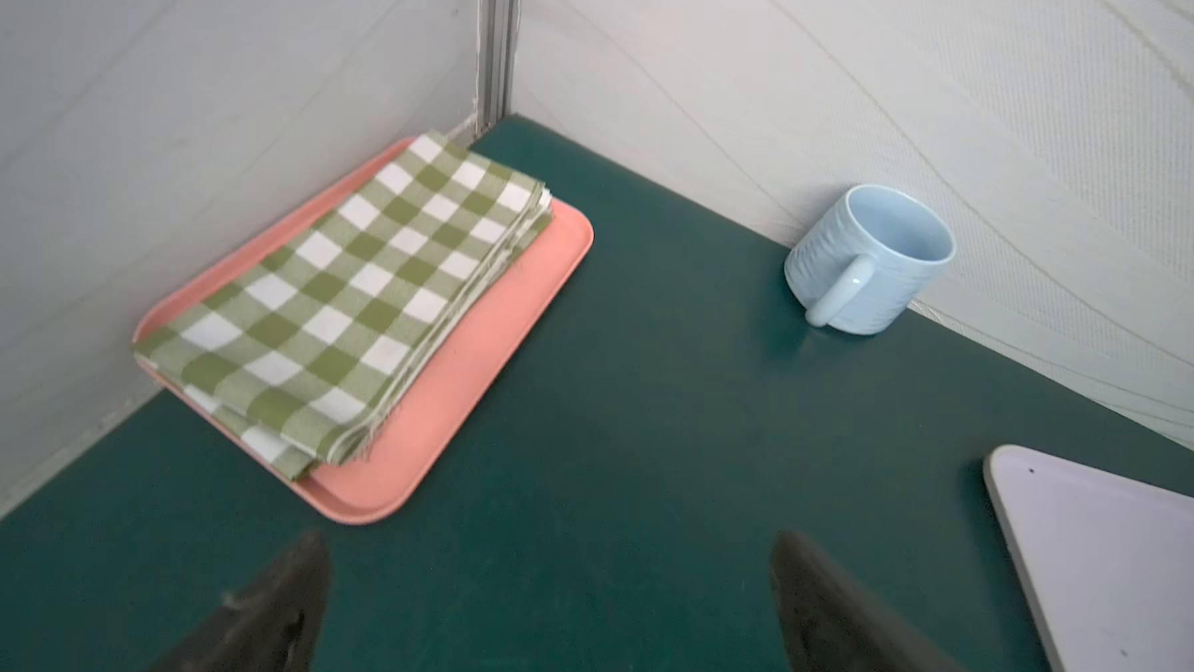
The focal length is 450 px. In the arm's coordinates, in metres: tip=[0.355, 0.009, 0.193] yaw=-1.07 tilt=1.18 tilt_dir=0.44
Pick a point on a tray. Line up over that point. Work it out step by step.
Tray: pixel (356, 491)
Going straight down, the gripper lands at: (494, 654)
Gap right in the picture ≈ -0.088 m
Gap up in the picture ≈ 0.072 m
Picture right, in the arm's axes = (cos(yaw), sin(yaw)) = (cos(-1.07), sin(-1.07)) = (0.480, -0.877)
Picture up, in the arm's axes = (-sin(yaw), cos(yaw)) = (0.877, 0.480)
Move = gap right × picture right + gap up × picture up = -0.088 × (0.480, -0.877) + 0.072 × (0.877, 0.480) = (0.021, 0.112) m
Target = tip + move = (0.355, 0.009) + (0.021, 0.112) = (0.376, 0.121) m
Distance to move = √(0.021² + 0.112²) = 0.114 m
Lined up before moving (within 0.02 m)? 0.114 ≥ 0.02, so no
